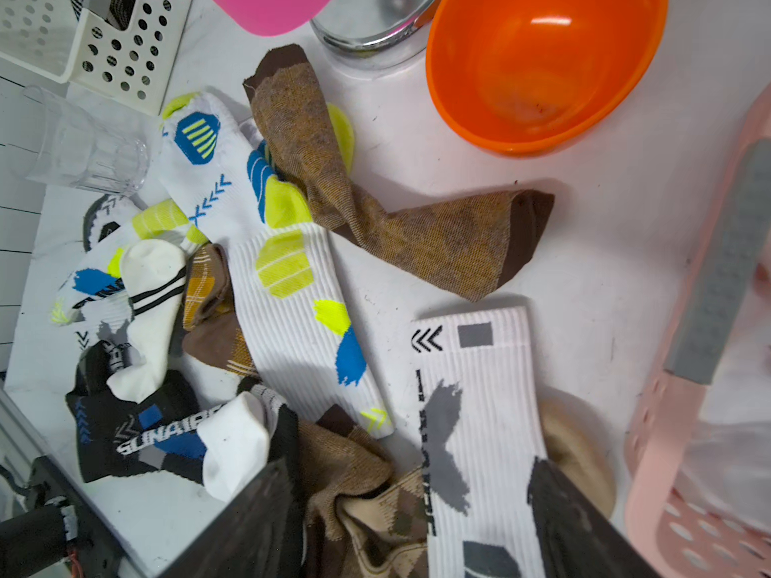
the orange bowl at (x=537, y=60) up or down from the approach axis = up
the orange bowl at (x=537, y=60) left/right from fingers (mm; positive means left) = -78
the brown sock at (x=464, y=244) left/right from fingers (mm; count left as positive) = -35
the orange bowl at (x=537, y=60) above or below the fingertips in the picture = above
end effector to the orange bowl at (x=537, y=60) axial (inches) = 7.0
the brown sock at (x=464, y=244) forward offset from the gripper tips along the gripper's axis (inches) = 5.4
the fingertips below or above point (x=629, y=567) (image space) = above
